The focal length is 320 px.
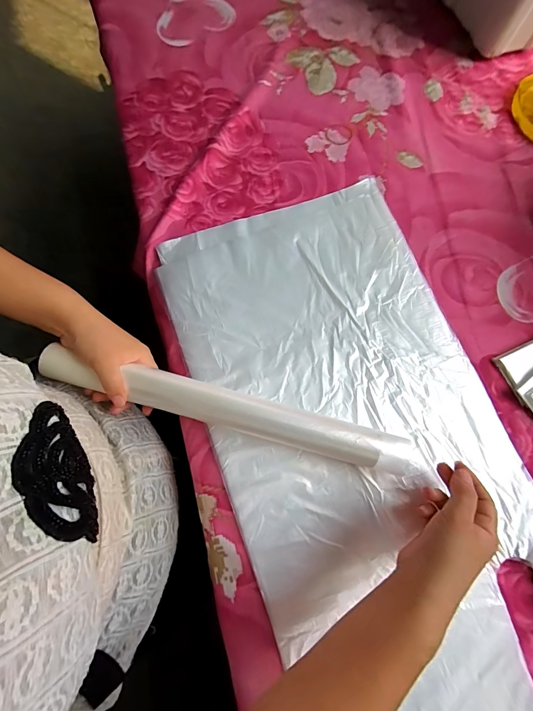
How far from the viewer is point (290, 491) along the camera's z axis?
344mm

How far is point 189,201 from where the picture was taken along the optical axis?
433 mm

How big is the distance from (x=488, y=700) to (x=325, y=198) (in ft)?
1.84

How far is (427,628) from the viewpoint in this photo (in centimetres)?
23.1

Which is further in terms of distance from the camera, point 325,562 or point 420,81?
point 420,81

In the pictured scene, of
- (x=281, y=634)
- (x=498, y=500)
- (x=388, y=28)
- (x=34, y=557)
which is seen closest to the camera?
(x=34, y=557)

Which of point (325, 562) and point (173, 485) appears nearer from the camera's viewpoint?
point (325, 562)

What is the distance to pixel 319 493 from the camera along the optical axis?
34.5 centimetres

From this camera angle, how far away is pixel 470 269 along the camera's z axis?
420mm

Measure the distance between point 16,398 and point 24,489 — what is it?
60 mm

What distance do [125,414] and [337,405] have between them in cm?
25.0

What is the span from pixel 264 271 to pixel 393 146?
0.28 meters

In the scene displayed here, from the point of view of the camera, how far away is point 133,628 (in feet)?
1.08

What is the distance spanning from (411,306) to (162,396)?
31.4 cm

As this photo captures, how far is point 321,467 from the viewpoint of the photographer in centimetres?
35.2

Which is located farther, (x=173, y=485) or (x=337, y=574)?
(x=173, y=485)

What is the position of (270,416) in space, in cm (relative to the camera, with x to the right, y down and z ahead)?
(0.4, 6.3, 32.9)

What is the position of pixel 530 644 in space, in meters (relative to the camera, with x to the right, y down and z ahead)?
(0.258, 0.282, 0.313)

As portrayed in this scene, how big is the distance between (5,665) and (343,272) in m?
0.43

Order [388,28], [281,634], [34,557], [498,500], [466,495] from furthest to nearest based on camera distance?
[388,28] > [498,500] > [281,634] > [466,495] > [34,557]

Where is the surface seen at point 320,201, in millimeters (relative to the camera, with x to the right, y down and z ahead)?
(73, -208, 433)

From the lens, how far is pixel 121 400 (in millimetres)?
327

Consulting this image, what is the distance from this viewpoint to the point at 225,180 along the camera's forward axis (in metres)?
0.45
